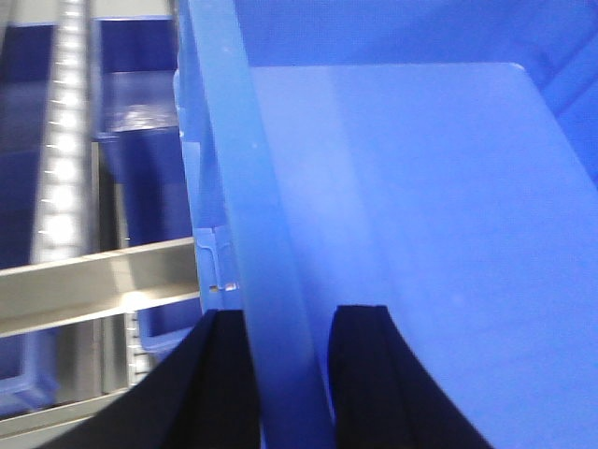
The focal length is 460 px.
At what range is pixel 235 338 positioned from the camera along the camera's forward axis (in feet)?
0.326

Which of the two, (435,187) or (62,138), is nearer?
(435,187)

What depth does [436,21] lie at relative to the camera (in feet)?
1.153

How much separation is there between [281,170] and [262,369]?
262 millimetres

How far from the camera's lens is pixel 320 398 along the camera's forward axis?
0.100 m

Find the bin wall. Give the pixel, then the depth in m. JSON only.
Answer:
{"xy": [265, 263], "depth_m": 0.101}

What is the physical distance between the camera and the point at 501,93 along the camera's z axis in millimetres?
386

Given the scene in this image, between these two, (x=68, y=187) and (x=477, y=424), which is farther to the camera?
(x=68, y=187)

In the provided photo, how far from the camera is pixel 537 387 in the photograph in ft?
0.902

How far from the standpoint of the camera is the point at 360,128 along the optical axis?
34.3 cm

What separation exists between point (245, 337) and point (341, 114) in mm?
268

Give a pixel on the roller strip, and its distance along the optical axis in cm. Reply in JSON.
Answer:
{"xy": [64, 159], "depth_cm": 44.4}

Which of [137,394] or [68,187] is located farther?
[68,187]

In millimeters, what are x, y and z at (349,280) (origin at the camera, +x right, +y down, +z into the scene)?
(39, 47, 287)

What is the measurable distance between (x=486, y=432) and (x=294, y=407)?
0.254 m

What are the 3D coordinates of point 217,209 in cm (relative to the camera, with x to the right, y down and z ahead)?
(-4.1, 0.3, 26.7)

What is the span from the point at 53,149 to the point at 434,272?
0.367 meters

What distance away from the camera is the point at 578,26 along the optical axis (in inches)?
15.89

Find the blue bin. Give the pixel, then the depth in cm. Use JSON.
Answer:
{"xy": [252, 215], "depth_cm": 9.7}

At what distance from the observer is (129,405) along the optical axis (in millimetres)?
73
